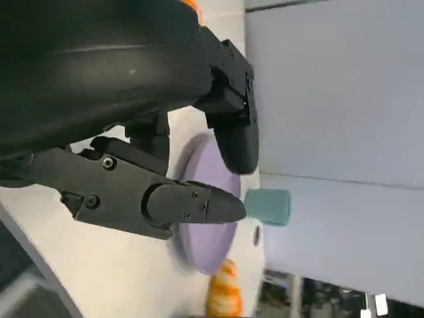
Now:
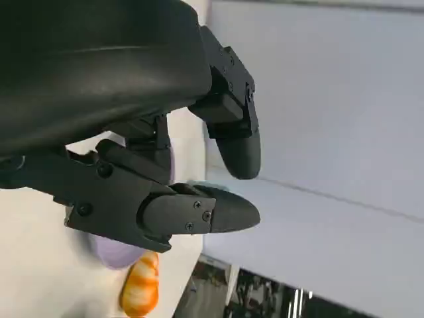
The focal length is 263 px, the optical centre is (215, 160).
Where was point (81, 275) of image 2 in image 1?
[176, 280]
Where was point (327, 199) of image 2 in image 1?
[398, 190]
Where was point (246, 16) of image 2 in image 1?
[285, 21]
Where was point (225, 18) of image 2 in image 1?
[265, 28]
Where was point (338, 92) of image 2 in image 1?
[393, 76]
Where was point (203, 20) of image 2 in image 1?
[244, 33]
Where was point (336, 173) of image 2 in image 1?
[405, 161]
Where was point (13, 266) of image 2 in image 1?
[130, 266]
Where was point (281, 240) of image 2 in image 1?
[351, 242]
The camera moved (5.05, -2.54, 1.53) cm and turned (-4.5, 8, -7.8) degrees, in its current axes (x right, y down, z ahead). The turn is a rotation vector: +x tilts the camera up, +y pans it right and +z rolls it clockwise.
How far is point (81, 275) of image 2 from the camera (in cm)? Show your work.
In image 1: (176, 280)
Lens distortion: small
With the camera's turn undone = (176, 280) rotated by (4.5, -8, 7.8) degrees = (125, 251)
Disparity in x = 125 - 81 = 44 px
Pixels from centre = 125 - 215 = -90 px
Depth = (focal length * move right - pixels from centre * move ahead) / disparity = (263 * 5.05 - (-90) * 1.53) / 44 = (1328.15 - (-137.7)) / 44 = 1465.85 / 44 = 33.3 cm
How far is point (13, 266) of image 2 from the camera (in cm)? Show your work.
In image 1: (130, 266)
Lens distortion: small
With the camera's turn undone = (130, 266) rotated by (4.5, -8, 7.8) degrees = (77, 233)
Disparity in x = 77 - 13 = 64 px
Pixels from centre = 77 - 215 = -138 px
Depth = (focal length * move right - pixels from centre * move ahead) / disparity = (263 * 5.05 - (-138) * 1.53) / 64 = (1328.15 - (-211.14)) / 64 = 1539.29 / 64 = 24.1 cm
